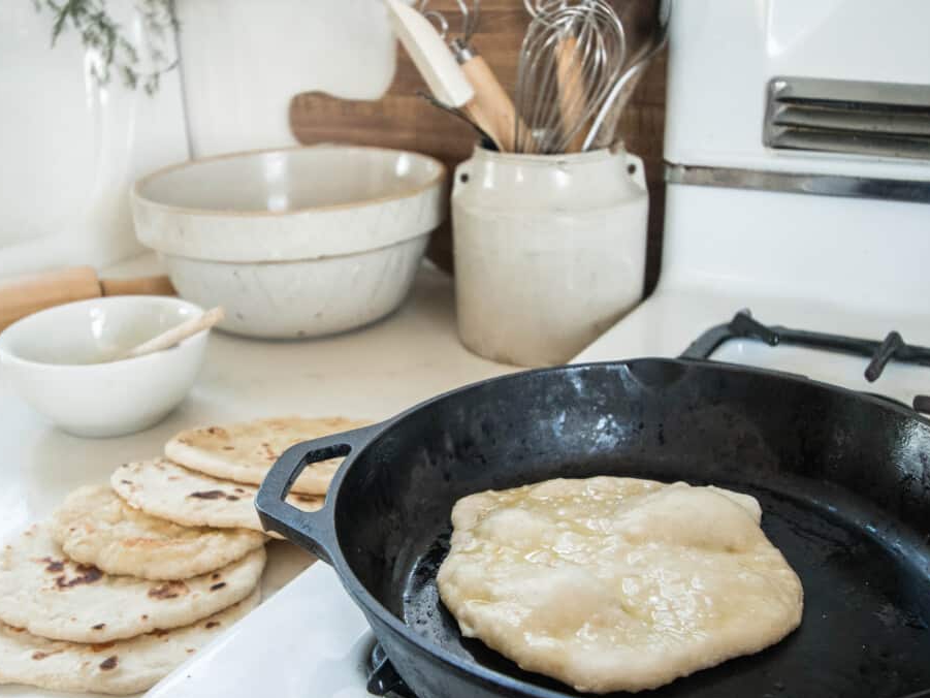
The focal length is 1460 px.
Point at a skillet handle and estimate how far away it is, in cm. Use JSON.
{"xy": [288, 474], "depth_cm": 68.5}
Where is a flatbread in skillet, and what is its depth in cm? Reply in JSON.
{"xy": [617, 578], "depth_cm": 69.2}
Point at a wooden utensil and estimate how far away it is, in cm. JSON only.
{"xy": [174, 335], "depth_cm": 94.2}
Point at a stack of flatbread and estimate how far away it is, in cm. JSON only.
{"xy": [137, 564], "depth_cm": 78.4}
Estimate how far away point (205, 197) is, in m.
1.186
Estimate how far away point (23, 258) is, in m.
1.190
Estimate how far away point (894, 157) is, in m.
0.918
